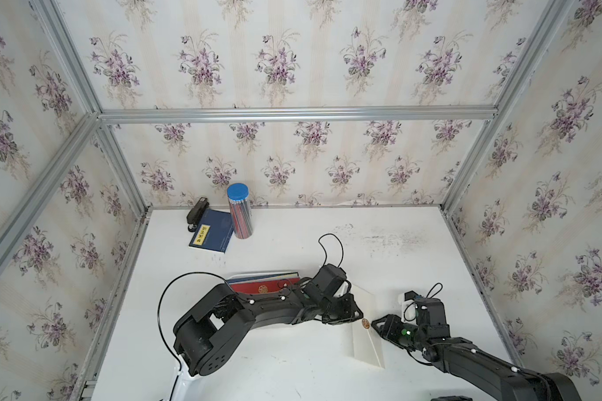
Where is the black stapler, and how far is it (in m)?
(195, 214), 1.146 m
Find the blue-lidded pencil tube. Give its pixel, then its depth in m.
(238, 195), 0.997 m
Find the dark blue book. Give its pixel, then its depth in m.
(215, 228), 1.154 m
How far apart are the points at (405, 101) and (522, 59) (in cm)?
29.8
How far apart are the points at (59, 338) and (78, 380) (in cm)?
14.2
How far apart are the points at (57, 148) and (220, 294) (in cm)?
62.9
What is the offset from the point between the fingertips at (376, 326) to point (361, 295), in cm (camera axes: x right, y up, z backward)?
-2.6, 7.6, -6.5
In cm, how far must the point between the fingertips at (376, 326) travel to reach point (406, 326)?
12.4
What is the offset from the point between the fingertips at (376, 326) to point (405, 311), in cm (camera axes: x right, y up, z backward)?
4.6, 6.6, 10.4
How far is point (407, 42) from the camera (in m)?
0.853
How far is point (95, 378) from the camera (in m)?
0.852
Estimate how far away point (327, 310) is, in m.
0.784
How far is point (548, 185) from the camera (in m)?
0.829
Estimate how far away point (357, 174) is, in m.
1.177
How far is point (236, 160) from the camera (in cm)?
112.5
